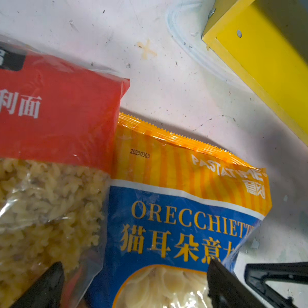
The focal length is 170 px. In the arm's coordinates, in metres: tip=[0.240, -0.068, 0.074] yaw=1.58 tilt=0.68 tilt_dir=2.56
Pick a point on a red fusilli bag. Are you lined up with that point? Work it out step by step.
Red fusilli bag: pixel (2, 106)
Going straight down, the gripper lands at: (120, 254)
Error right in the picture ~ -0.065 m
Error up in the picture ~ 0.081 m
Picture right, in the arm's axes = (cos(yaw), sin(yaw)) = (cos(1.58), sin(1.58)) = (-0.009, 1.000)
Picture up, in the arm's axes = (-sin(yaw), cos(yaw)) = (-1.000, -0.009)
Move = error right * picture right + error up * picture up = -0.065 * (-0.009, 1.000) + 0.081 * (-1.000, -0.009) = (-0.080, -0.066) m
Target = tip + move = (0.240, -0.068) + (-0.080, -0.066) = (0.160, -0.134) m
Length of the move = sqrt((-0.080)**2 + (-0.066)**2) = 0.104 m
Lined up (within 0.02 m)? 0.104 >= 0.02, so no
